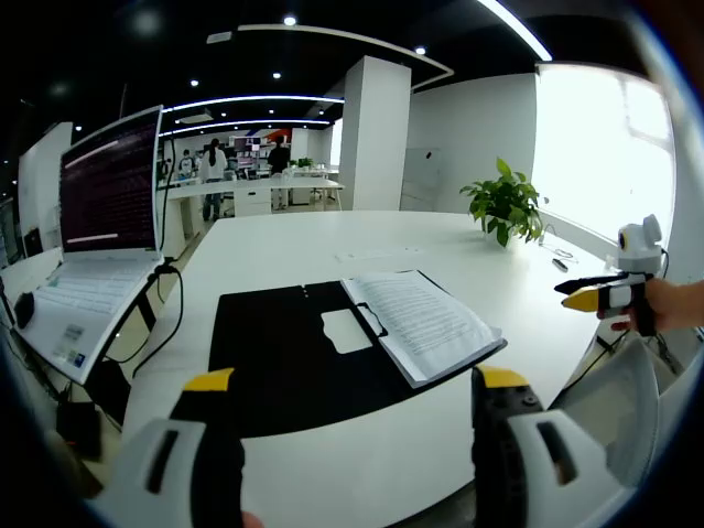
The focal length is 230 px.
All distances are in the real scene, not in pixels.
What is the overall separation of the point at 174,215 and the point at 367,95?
273.1 centimetres

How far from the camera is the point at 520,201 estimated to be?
75.4 centimetres

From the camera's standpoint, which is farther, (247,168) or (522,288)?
(247,168)

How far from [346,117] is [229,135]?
480.8 cm

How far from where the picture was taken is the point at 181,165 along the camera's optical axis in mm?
4108

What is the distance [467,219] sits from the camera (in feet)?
4.36

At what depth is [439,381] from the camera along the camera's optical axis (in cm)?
28.3

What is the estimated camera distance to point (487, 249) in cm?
82.6

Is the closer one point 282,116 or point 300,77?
point 300,77

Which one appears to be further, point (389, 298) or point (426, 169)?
point (426, 169)

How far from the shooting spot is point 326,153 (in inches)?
252.90

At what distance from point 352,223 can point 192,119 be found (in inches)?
243.98

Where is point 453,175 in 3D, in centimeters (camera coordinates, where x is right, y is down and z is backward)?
(144.2, -126.0, -291.7)

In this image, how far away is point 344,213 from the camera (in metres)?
1.17

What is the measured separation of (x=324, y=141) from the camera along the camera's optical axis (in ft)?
21.16

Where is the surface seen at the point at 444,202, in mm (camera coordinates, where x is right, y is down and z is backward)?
(1366, -914, -3156)

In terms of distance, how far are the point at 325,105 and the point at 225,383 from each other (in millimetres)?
7141

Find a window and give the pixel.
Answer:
[594,143]
